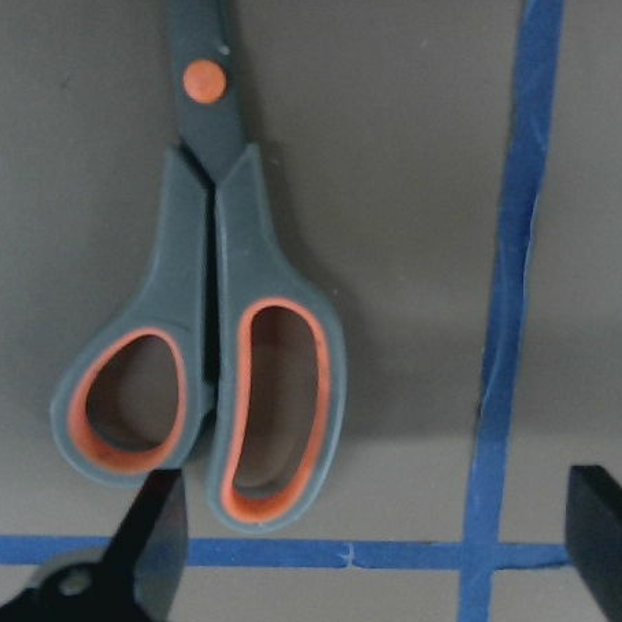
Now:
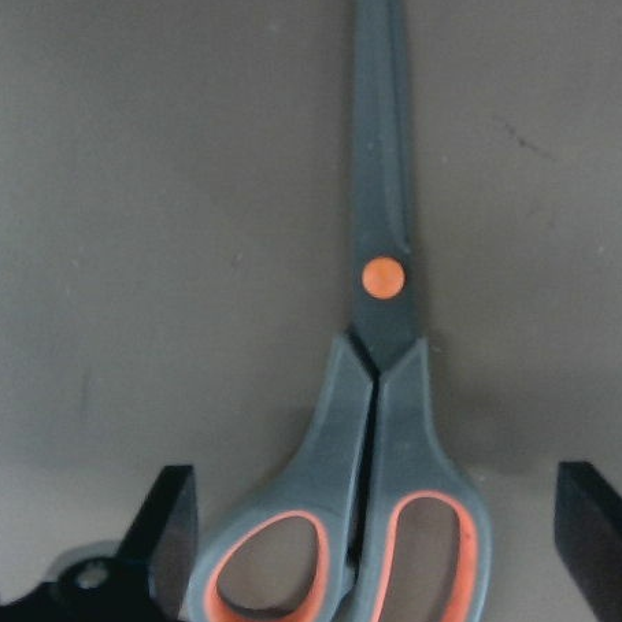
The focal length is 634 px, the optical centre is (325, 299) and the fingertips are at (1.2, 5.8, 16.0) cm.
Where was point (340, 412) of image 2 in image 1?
[179, 226]
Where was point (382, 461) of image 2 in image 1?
[226, 270]
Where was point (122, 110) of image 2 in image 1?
out of view
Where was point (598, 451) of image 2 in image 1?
[446, 256]
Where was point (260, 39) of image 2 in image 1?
out of view
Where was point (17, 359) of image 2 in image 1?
out of view
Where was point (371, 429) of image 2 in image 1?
[213, 242]
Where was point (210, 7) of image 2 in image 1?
out of view
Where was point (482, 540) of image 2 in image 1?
[334, 345]
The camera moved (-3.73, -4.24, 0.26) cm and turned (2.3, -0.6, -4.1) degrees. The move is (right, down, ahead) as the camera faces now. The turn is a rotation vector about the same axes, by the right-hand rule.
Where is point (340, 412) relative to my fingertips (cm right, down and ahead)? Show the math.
Same point in image 1: (179, 226)
Lens distortion: small
With the camera's turn undone = (179, 226) rotated by (-2.3, 0.6, 4.1) degrees = (191, 242)
Disparity in y = 242 − 412 = -170 px
Pixels from centre = 242 − 299 = -57 px
Depth = (focal length × move down − pixels from centre × move ahead) ÷ disparity = (634 × (-4.24) − (-57) × 0.26) ÷ (-170) = (-2688.16 − (-14.82)) ÷ (-170) = -2673.34 ÷ (-170) = 15.7 cm
Right of the camera = (x − centre x) × depth ÷ focal length = (340 − 325) × 15.7 ÷ 634 = 0.4 cm
Down from the camera = (y − centre y) × depth ÷ focal length = (412 − 299) × 15.7 ÷ 634 = 2.8 cm
Offset = (right, down, depth) − fingertips = (0.4, 2.8, 15.7) − (1.2, 5.8, 16.0) = (-0.8, -3.0, -0.3) cm
Between the fingers? no
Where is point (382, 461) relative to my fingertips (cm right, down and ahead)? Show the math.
Same point in image 1: (226, 270)
Lens distortion: small
With the camera's turn undone = (226, 270) rotated by (-2.3, 0.6, 4.1) degrees = (234, 289)
Disparity in y = 289 − 461 = -172 px
Pixels from centre = 289 − 299 = -10 px
Depth = (focal length × move down − pixels from centre × move ahead) ÷ disparity = (634 × (-4.24) − (-10) × 0.26) ÷ (-172) = (-2688.16 − (-2.6)) ÷ (-172) = -2685.56 ÷ (-172) = 15.6 cm
Right of the camera = (x − centre x) × depth ÷ focal length = (382 − 325) × 15.6 ÷ 634 = 1.4 cm
Down from the camera = (y − centre y) × depth ÷ focal length = (461 − 299) × 15.6 ÷ 634 = 4.0 cm
Offset = (right, down, depth) − fingertips = (1.4, 4.0, 15.6) − (1.2, 5.8, 16.0) = (0.2, -1.8, -0.4) cm
Between the fingers? no
